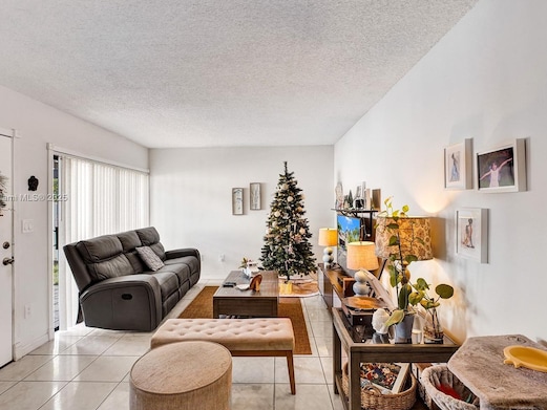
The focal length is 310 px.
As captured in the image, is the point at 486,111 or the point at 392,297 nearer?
the point at 486,111

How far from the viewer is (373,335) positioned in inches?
79.1

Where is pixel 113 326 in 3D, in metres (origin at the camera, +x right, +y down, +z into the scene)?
(-1.82, 1.39, 3.58)

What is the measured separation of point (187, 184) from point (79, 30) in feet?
14.6

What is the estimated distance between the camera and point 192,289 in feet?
17.3

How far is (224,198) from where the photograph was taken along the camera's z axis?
6.24 m

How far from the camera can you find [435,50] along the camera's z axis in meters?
2.18

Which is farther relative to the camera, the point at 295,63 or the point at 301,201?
the point at 301,201

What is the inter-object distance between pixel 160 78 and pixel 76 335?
3.01 meters

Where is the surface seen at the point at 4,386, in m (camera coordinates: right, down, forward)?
(-2.20, 1.48, 2.57)

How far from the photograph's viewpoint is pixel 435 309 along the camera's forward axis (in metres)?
1.95

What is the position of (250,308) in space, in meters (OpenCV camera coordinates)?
(-0.26, 1.13, 3.44)

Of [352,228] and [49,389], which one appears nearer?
[49,389]

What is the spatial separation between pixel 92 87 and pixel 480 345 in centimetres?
343

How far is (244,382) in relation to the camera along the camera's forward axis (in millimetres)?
2646

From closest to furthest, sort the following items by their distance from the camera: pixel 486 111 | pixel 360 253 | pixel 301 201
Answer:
1. pixel 486 111
2. pixel 360 253
3. pixel 301 201

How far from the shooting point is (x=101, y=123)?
13.9ft

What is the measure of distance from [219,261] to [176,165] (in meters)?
2.12

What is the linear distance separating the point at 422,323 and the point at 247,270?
269cm

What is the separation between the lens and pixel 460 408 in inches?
51.2

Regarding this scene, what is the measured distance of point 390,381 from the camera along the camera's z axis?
2297mm

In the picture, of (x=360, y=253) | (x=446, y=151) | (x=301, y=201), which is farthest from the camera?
(x=301, y=201)

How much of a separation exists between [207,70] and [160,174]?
419 cm
